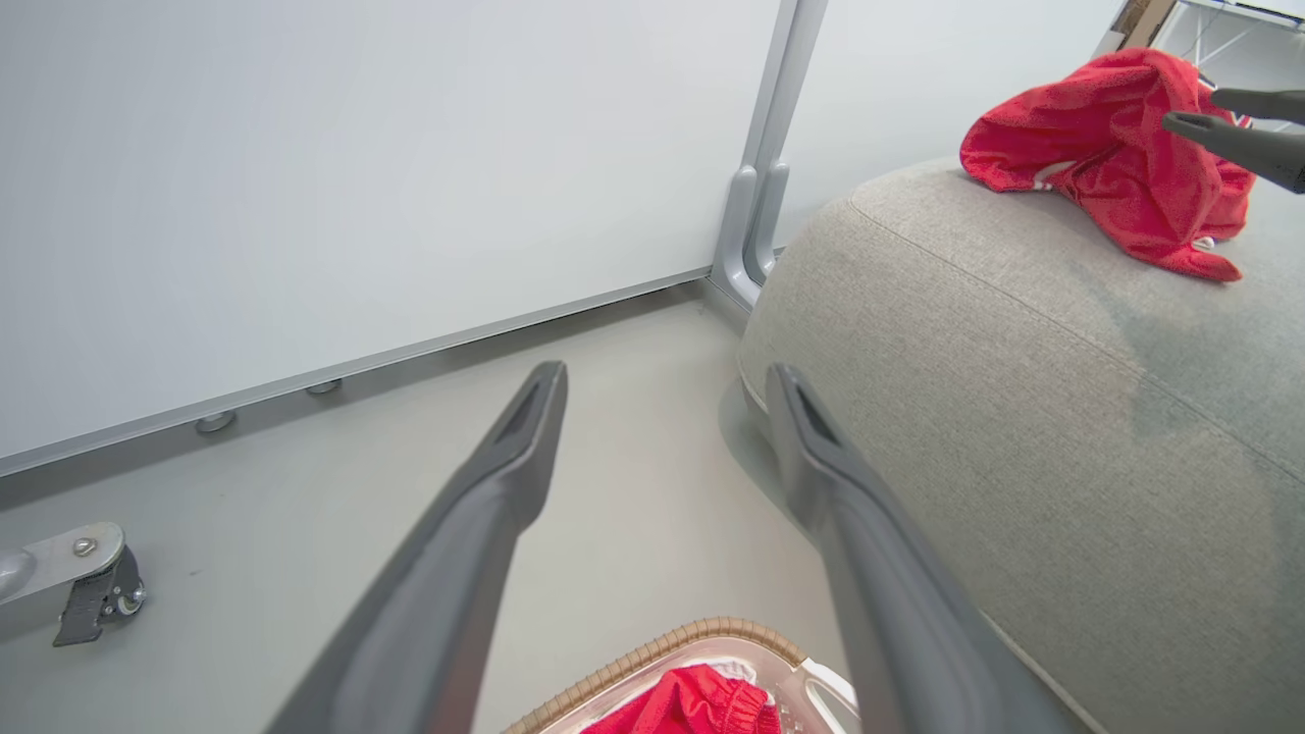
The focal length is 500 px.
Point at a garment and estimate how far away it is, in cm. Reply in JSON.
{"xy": [1076, 139], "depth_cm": 38.1}
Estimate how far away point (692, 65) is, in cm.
55.7
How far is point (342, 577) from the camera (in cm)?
44.5
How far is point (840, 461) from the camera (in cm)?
8.0
